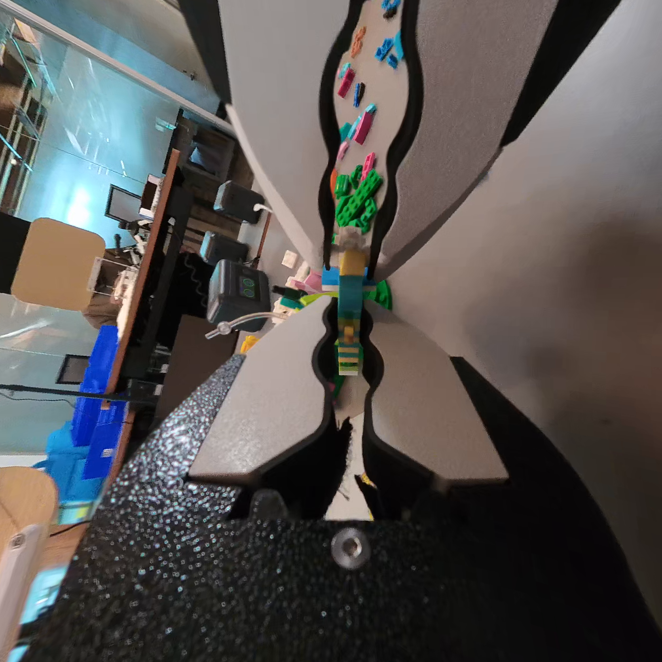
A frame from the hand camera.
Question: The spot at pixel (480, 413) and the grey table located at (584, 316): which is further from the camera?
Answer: The grey table located at (584, 316)

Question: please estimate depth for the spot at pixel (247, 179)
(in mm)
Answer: Approx. 3969 mm

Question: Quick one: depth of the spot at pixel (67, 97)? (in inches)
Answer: Approx. 119.6 in

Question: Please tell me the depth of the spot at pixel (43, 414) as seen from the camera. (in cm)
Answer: Approx. 317.0 cm

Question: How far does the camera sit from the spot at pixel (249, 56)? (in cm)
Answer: Approx. 6.8 cm

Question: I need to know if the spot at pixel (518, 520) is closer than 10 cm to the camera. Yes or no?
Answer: Yes

